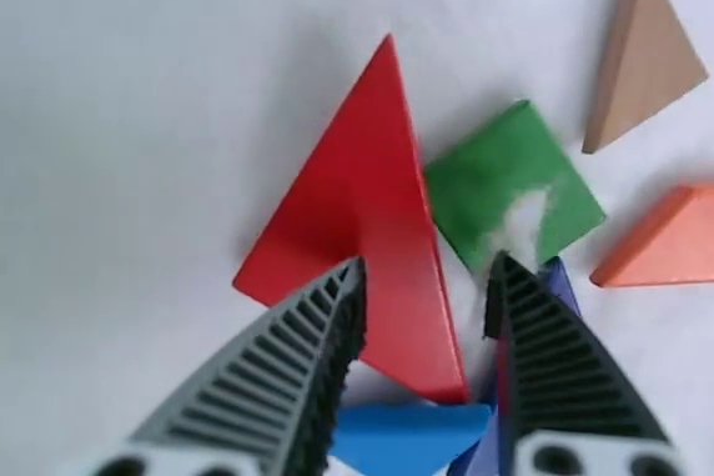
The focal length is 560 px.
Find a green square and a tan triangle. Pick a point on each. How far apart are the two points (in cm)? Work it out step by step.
Green square: at (498, 176), depth ≈ 13.3 cm
Tan triangle: at (642, 65), depth ≈ 13.4 cm
Offset across the image ≈ 4.3 cm
Depth offset = 13.4 - 13.3 = 0.1 cm
Distance = √(offset across the image² + depth offset²) = √(4.3² + 0.1²) = 4.3 cm
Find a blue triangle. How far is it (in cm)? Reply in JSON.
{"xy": [403, 436], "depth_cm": 13.5}
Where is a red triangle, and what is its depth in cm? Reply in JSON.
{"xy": [361, 200], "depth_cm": 12.5}
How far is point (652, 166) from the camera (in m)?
0.146
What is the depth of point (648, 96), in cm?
13.6
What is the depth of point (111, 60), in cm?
12.9
